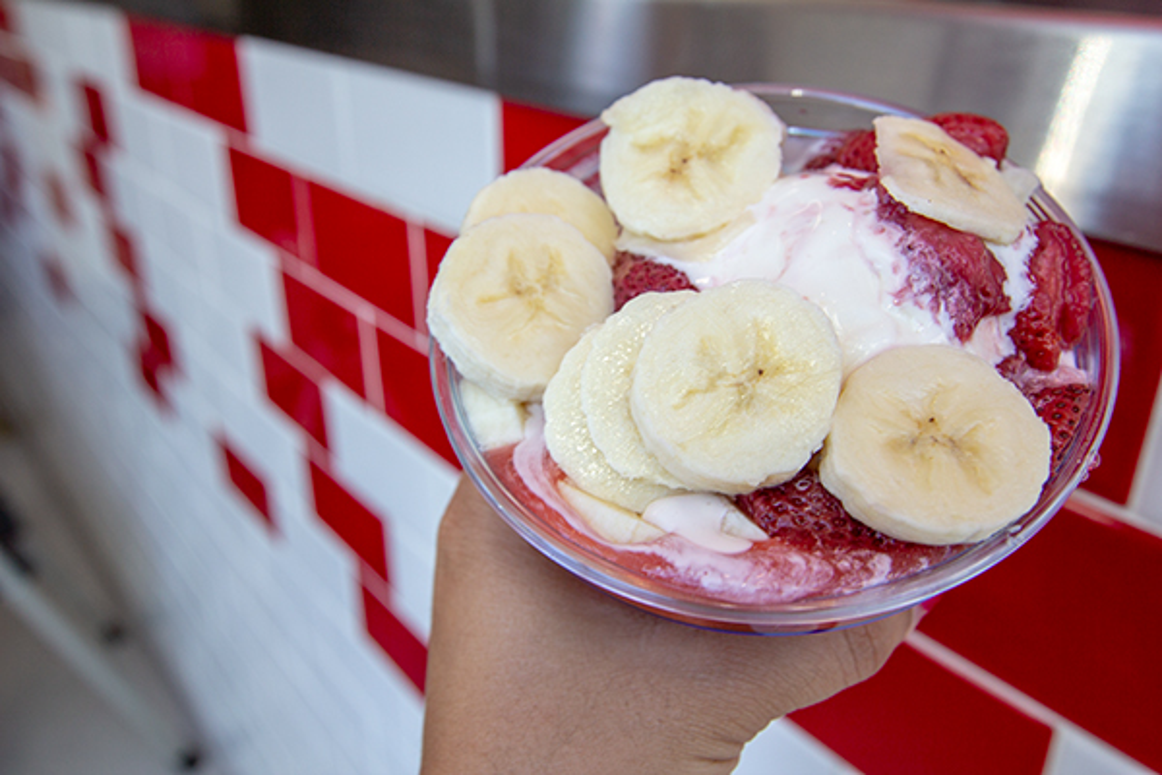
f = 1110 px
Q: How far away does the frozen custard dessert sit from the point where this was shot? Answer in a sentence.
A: The distance from the camera to the frozen custard dessert is 18 centimetres.
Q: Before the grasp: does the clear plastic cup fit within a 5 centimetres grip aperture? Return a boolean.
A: False
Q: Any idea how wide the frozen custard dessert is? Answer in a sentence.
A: The physical width of the frozen custard dessert comes out to 11 centimetres.
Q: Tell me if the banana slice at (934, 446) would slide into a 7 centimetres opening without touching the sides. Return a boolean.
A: True
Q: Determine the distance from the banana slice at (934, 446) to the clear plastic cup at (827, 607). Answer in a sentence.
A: Taking depth into account, the banana slice at (934, 446) and the clear plastic cup at (827, 607) are 3 centimetres apart.
